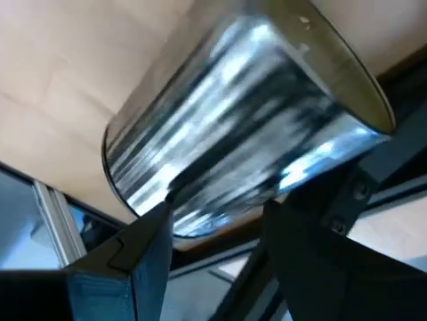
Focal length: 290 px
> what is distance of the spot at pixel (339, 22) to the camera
Around 11.1cm
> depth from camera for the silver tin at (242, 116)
Around 8.3cm
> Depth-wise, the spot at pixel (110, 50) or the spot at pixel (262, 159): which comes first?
The spot at pixel (262, 159)
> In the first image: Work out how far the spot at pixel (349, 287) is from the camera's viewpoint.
Around 5.9cm
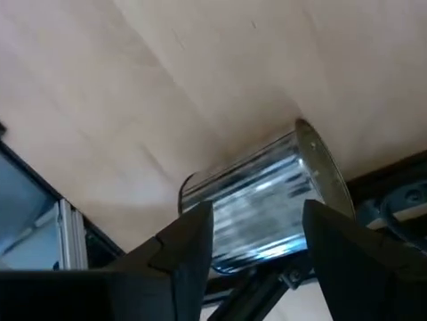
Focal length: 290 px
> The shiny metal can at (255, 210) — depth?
Around 16.3cm
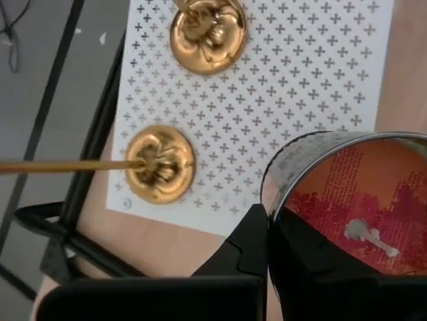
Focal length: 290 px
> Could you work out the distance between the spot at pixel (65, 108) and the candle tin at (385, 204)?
Around 178.2cm
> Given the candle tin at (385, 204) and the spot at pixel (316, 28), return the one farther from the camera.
The spot at pixel (316, 28)
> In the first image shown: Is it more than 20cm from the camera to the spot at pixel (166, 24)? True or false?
False
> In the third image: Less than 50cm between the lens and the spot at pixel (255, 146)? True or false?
True
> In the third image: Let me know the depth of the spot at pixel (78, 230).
Around 46.3cm
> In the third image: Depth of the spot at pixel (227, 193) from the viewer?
Around 23.0cm
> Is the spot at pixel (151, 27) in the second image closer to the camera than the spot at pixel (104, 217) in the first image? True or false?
True
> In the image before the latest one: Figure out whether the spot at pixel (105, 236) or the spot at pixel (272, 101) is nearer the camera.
The spot at pixel (272, 101)
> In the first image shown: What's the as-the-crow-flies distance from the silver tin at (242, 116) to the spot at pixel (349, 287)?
Around 4.8cm
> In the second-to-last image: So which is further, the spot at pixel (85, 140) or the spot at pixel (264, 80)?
The spot at pixel (85, 140)
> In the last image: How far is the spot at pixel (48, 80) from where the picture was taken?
Around 168.3cm
